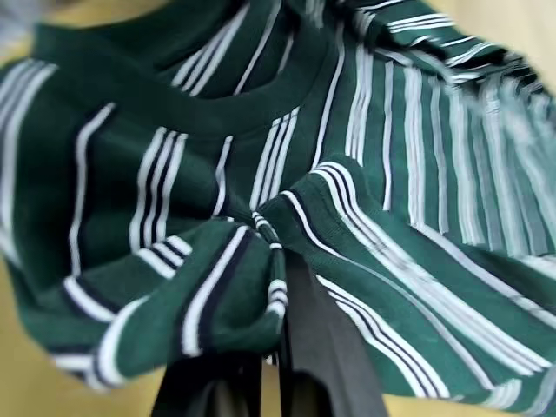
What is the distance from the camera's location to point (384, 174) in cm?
15.7

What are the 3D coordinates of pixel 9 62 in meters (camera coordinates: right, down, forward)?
(-0.108, -0.065, 0.103)

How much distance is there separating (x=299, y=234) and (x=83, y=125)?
10.6 cm

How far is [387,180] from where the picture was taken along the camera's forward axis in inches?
6.12

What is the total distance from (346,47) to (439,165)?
103 millimetres

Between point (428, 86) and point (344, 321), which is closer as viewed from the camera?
point (344, 321)

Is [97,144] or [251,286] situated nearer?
[251,286]

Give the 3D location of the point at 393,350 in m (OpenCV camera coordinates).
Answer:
(0.053, 0.057, 0.118)

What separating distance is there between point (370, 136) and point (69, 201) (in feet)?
0.535

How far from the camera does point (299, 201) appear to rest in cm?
12.6

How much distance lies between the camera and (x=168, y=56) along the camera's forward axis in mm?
136

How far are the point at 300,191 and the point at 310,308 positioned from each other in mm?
74

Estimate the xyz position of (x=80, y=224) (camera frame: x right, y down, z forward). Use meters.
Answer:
(-0.083, 0.000, 0.113)

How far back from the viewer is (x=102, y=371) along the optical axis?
65 millimetres

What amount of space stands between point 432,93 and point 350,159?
0.114 meters

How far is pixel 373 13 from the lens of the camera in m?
0.202

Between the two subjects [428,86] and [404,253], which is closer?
[404,253]

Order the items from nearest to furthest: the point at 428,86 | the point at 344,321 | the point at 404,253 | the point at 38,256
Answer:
the point at 344,321 < the point at 38,256 < the point at 404,253 < the point at 428,86

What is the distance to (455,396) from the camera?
0.116m

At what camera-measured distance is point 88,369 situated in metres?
0.068

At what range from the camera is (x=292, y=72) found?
0.517 feet

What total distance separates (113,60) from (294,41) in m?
0.103

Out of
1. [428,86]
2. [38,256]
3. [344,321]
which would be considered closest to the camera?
[344,321]
